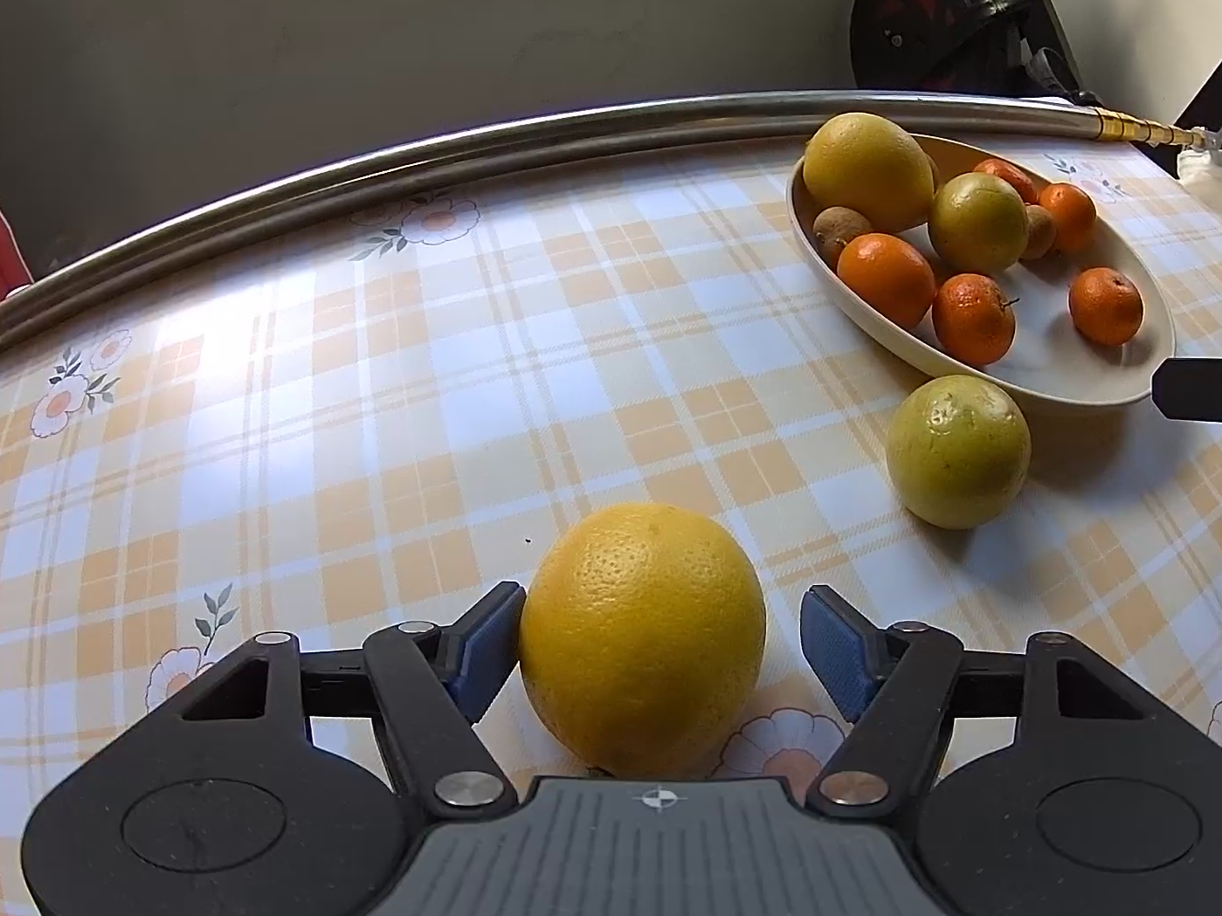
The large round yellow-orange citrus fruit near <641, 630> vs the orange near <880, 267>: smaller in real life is the orange.
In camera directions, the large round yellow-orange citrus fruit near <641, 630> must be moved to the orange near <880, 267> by 8.3cm to the right, 9.8cm up and 10.8cm forward.
